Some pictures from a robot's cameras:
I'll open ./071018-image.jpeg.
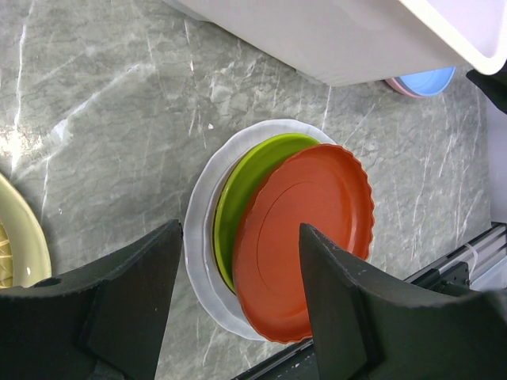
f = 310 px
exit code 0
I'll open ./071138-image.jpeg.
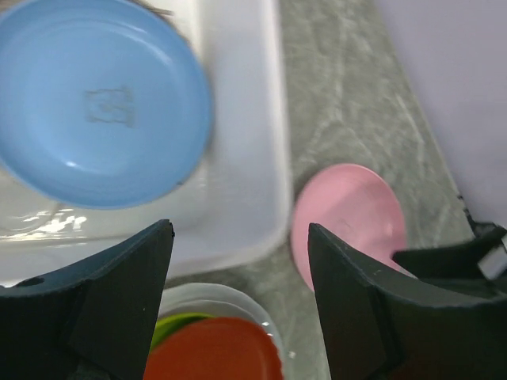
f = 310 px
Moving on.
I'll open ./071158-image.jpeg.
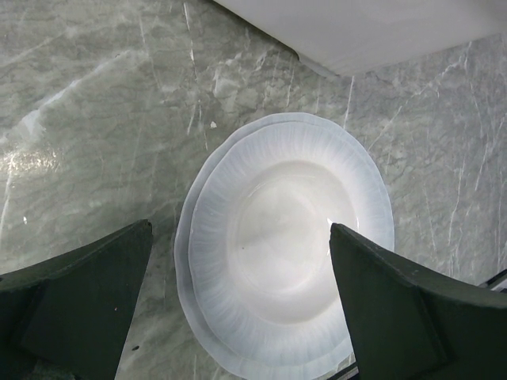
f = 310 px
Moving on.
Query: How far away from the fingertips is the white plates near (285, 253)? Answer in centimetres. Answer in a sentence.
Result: It's 12.1 centimeters.
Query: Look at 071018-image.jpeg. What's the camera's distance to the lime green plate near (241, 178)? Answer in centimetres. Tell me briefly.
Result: Close to 23.1 centimeters.
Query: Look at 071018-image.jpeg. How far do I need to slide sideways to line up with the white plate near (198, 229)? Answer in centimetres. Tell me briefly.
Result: Close to 3.7 centimeters to the left.
